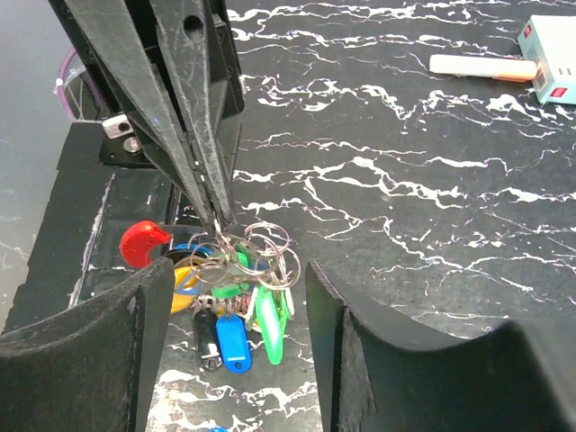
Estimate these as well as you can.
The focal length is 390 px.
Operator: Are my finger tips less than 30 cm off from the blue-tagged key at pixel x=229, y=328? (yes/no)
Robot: Yes.
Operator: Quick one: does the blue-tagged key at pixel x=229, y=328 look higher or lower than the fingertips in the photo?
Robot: Lower.
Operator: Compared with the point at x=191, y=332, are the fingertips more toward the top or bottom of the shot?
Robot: Top.
